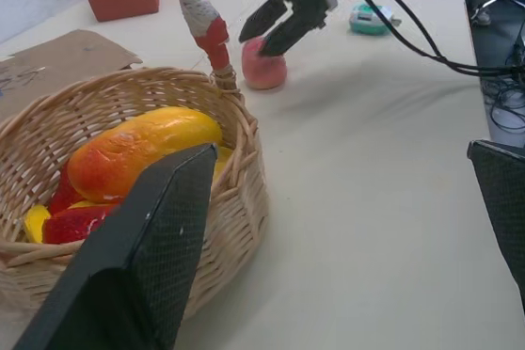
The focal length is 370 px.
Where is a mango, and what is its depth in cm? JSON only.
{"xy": [105, 167], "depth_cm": 25.4}
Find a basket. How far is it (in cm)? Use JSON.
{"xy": [40, 137], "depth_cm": 28.9}
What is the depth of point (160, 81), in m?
0.323
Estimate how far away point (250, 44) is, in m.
0.454
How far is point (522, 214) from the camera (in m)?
0.078
